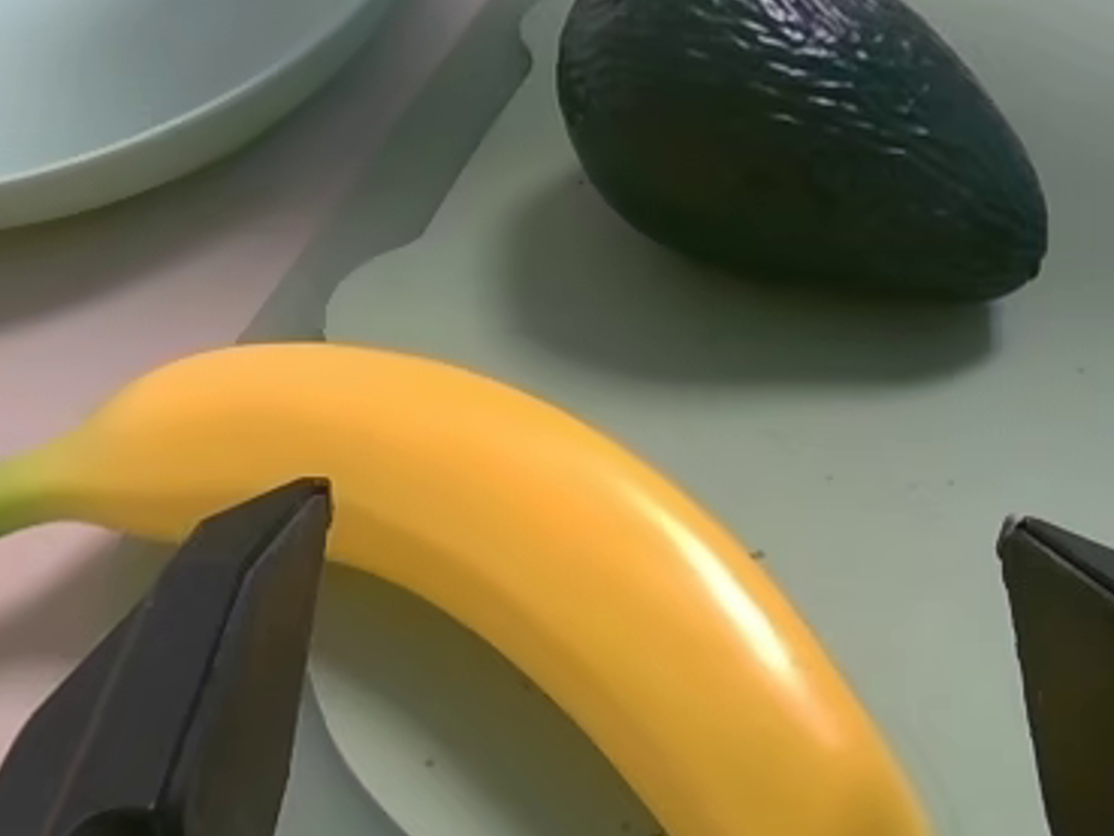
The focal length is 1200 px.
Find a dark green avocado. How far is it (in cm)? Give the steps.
Position in the image: (771, 119)
Endpoints: (563, 38), (1042, 197)
Apparent size = √((1042 - 563)² + (197 - 38)²) = 505 px
Real size ≈ 9.3 cm
Depth = focal length × real size / apparent size = 1200 × 9.3 / 505 = 22.1 cm
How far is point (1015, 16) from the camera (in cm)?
28.7
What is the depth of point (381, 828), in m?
0.177
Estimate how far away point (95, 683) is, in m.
0.088
